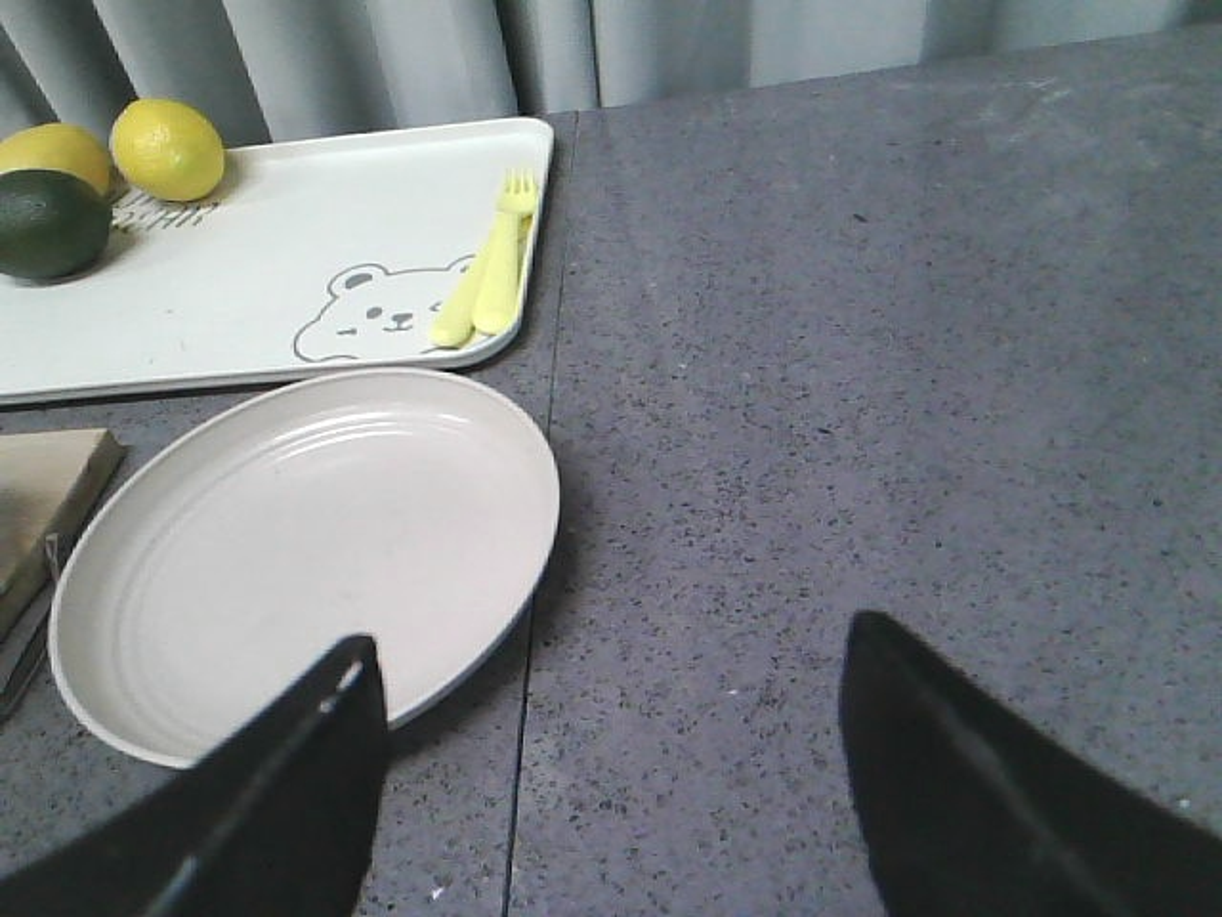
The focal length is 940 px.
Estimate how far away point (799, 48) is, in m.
0.678
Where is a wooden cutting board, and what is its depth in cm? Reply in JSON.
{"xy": [58, 472], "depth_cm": 43.9}
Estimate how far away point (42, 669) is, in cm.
37.4
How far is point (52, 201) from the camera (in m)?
0.564
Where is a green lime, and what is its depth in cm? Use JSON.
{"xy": [52, 218], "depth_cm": 56.4}
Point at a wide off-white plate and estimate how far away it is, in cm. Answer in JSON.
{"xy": [363, 501], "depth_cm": 41.3}
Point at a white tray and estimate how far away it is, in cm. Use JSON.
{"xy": [329, 243], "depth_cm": 58.7}
